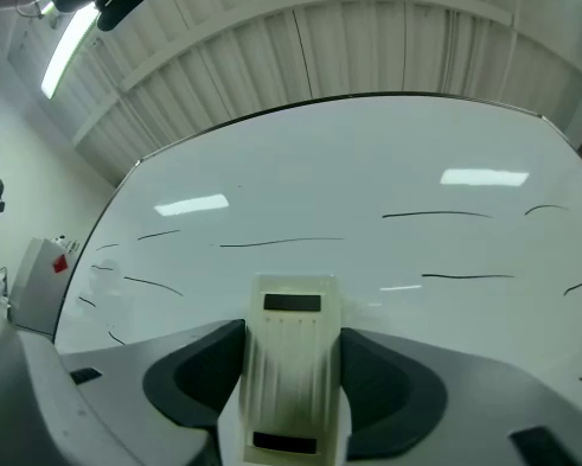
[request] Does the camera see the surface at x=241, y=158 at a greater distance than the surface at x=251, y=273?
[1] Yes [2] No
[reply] [1]
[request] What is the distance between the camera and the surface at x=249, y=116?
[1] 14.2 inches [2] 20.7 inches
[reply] [1]
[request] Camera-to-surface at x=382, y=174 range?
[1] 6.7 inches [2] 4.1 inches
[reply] [1]
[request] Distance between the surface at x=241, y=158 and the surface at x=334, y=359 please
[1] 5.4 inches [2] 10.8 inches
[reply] [2]
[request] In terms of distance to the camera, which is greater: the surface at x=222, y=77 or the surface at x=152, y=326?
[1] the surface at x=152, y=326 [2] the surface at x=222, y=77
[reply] [2]
